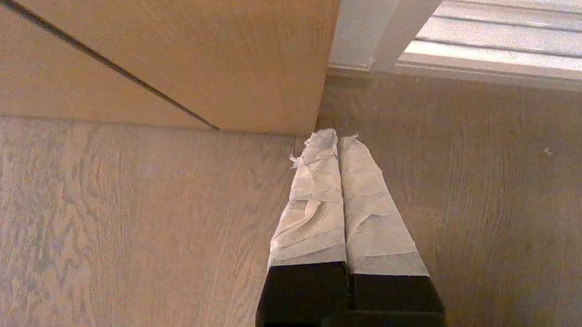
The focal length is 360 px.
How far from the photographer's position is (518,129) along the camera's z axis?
1.928ft

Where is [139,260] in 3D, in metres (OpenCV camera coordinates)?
(-0.249, 0.159, 0.597)

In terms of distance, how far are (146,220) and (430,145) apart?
1.607 ft

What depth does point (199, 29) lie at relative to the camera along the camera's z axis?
0.179m

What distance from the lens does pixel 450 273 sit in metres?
0.580

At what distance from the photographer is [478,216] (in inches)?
22.95

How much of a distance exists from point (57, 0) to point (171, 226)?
484 millimetres

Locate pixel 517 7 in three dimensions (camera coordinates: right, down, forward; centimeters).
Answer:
(34.3, -23.6, 52.6)

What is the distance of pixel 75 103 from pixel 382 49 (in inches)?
15.56

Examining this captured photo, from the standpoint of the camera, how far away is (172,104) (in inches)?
15.02

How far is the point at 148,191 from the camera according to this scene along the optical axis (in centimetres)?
60.2

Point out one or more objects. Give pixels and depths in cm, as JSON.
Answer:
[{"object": "wooden side panel", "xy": [167, 38], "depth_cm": 19.4}]

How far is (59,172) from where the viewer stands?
60.8cm

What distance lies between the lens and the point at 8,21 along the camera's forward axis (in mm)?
186

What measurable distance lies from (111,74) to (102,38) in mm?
83

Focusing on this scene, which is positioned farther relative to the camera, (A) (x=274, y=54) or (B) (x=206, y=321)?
(B) (x=206, y=321)

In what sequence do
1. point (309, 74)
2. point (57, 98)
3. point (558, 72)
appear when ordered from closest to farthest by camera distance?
point (309, 74) → point (57, 98) → point (558, 72)
